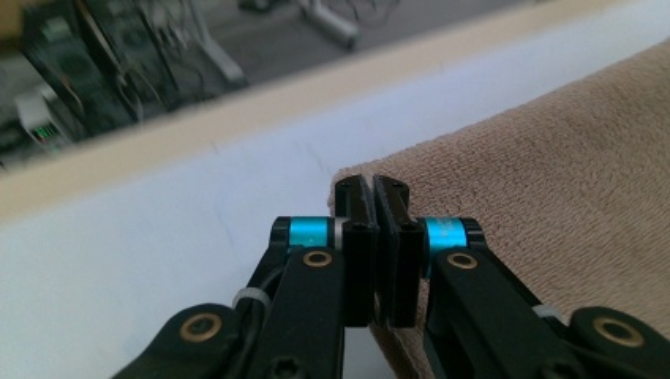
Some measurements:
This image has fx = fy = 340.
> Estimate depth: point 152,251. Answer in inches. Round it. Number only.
7
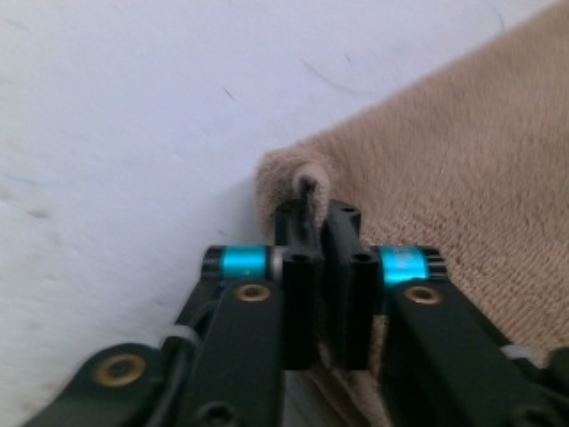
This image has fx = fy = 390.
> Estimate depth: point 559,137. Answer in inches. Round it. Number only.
7
